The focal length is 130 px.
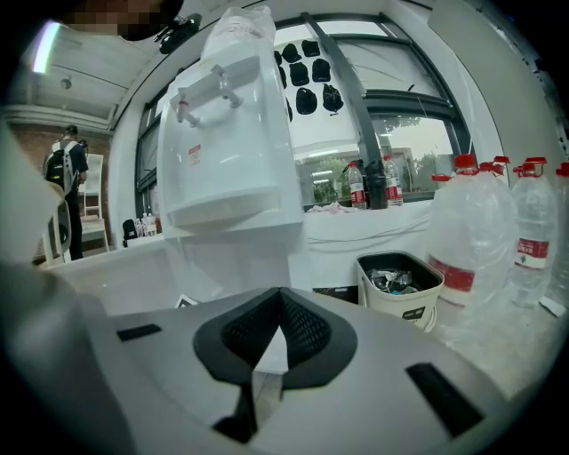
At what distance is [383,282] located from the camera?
34.9 centimetres

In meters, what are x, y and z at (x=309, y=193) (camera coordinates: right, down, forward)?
(0.165, -0.200, 0.843)

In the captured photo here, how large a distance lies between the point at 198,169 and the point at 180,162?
6.3 cm

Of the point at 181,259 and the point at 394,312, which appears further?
the point at 181,259

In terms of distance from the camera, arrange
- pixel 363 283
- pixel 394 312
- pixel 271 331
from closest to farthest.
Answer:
pixel 271 331 → pixel 394 312 → pixel 363 283

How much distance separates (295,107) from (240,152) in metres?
0.867

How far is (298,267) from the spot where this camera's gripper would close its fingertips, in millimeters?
134

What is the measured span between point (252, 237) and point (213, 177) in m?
0.138

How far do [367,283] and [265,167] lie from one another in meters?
0.350

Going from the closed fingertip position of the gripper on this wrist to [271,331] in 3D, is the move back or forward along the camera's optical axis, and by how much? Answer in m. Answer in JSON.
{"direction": "back", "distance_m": 0.022}

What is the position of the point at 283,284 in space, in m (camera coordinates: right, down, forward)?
(-0.002, 0.121, 0.253)

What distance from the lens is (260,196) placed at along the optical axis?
179mm

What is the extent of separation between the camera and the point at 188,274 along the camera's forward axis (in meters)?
0.281

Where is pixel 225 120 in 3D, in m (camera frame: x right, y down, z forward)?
(-0.118, -0.209, 0.218)

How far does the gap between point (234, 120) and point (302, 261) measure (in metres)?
0.299

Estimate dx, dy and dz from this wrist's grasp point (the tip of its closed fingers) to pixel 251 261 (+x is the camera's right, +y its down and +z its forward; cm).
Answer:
(-5.9, 2.3, 15.4)

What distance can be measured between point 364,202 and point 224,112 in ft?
1.982

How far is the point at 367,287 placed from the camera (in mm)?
287

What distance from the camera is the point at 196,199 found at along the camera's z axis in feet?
0.574

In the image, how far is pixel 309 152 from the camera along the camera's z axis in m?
0.790

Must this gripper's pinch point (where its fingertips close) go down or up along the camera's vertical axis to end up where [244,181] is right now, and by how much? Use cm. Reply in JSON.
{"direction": "up", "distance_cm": 12.6}

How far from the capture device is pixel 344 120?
2.221ft

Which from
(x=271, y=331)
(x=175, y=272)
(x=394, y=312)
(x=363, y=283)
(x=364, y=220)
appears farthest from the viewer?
(x=364, y=220)

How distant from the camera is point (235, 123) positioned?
0.215 metres

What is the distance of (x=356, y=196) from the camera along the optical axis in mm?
557

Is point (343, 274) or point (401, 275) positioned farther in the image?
point (343, 274)
